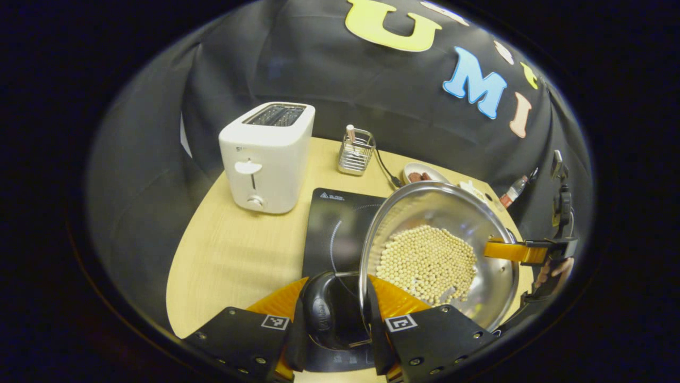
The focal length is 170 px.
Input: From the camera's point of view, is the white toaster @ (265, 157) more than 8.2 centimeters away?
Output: yes
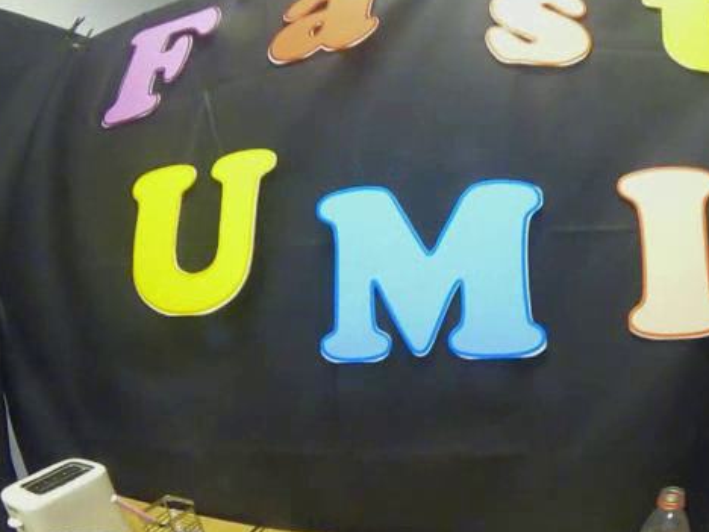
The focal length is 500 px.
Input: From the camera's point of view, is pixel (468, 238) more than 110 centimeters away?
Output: no
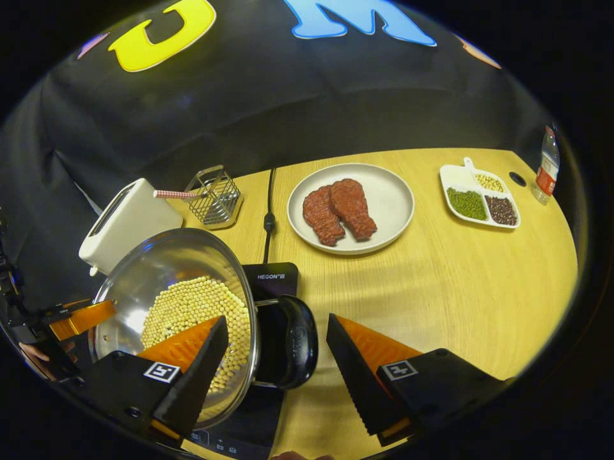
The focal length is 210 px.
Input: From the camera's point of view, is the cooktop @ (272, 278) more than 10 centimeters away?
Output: yes
